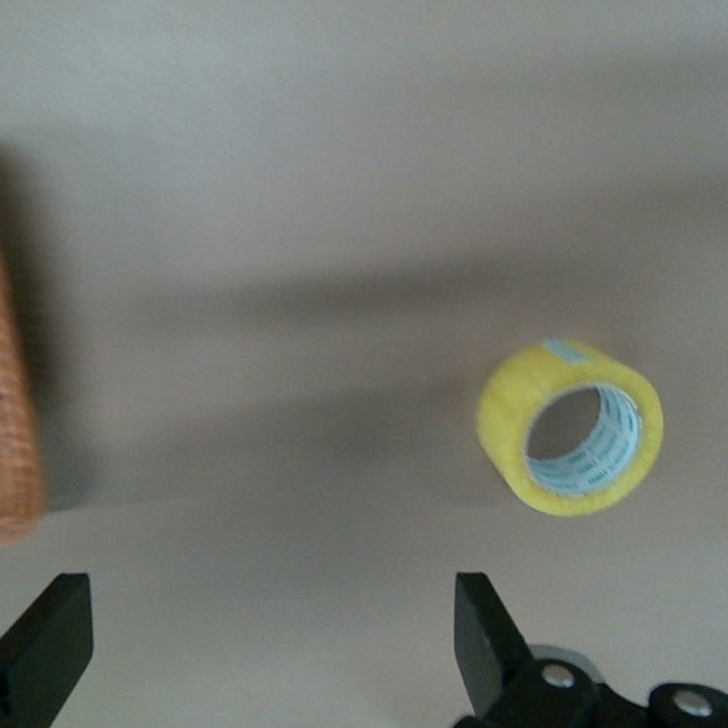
Q: Horizontally in the frame, is the tape to the right or left of the hand?
A: right
Q: If we drive the gripper forward 40 centimetres, do the fingertips go past the point where they'd be even with the tape?
A: yes
